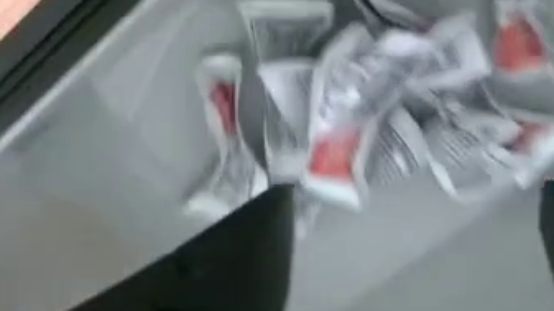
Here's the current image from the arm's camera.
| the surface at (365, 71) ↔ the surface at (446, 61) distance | 0.9 inches |
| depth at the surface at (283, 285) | 3.8 inches |
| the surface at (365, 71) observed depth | 6.1 inches |
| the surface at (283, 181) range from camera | 7.1 inches |
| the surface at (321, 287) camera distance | 8.2 inches |
